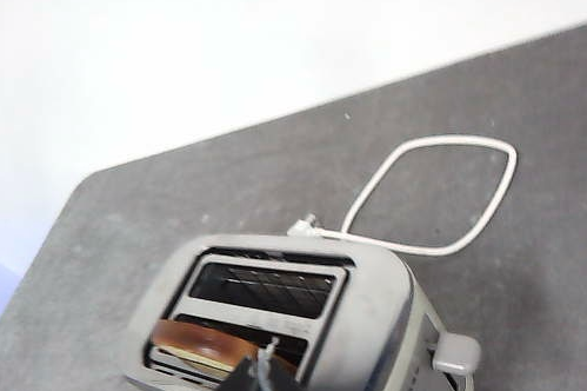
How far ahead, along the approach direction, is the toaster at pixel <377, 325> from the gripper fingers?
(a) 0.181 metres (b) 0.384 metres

(a)

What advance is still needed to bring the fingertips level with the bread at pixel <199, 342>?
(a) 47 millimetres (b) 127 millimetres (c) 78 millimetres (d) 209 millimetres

(d)

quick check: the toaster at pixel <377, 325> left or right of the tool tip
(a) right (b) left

(a)

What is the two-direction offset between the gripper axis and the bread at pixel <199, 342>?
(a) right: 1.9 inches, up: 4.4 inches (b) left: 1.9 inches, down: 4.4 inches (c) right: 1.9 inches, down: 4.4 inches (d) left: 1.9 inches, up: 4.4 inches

(b)

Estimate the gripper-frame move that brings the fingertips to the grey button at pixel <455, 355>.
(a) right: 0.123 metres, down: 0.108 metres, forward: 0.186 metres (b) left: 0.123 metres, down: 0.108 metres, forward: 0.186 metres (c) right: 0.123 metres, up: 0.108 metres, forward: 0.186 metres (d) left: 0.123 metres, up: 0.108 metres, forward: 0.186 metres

(a)

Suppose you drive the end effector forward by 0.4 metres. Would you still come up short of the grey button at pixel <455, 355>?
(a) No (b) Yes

(a)

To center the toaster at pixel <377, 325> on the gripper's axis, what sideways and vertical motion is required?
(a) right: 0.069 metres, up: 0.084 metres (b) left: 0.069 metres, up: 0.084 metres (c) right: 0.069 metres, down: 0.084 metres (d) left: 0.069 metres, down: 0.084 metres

(c)

